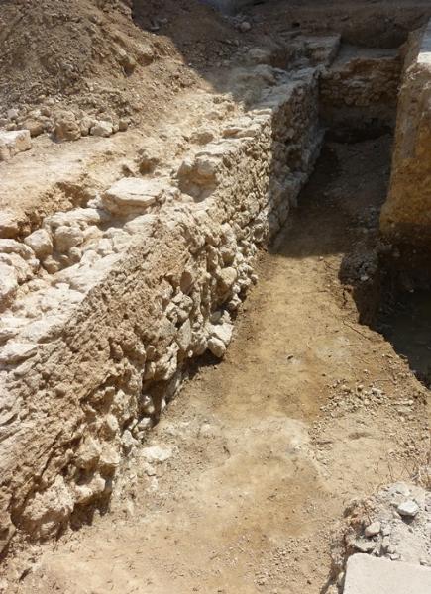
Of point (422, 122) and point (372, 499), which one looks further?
point (422, 122)

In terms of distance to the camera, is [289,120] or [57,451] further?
[289,120]

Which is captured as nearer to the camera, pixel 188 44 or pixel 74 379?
pixel 74 379

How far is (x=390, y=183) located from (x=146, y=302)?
140 inches

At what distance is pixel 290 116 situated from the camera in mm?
7395

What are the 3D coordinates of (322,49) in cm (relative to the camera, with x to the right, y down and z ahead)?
(178, -411, 871)

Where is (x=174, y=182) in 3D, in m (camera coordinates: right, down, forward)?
(-0.41, -1.16, 5.31)

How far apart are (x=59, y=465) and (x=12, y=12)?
5.57 metres

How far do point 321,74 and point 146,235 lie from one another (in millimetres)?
5655

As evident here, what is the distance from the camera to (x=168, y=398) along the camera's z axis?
15.7 ft

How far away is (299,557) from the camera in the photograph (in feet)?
11.4

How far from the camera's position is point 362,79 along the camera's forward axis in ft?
27.9

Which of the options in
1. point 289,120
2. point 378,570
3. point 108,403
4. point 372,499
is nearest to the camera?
point 378,570

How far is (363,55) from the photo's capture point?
8.73m

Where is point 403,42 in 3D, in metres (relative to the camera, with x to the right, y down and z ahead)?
(3.26, -4.42, 9.07)

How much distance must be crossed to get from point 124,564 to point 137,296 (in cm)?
190

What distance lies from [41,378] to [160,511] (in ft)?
4.59

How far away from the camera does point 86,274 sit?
386 centimetres

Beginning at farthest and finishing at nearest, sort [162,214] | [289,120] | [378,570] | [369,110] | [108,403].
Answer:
[369,110], [289,120], [162,214], [108,403], [378,570]

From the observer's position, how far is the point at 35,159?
208 inches

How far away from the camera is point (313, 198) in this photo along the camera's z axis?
7.57 metres

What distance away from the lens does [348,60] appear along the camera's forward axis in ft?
28.2

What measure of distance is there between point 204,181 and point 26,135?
6.33 ft
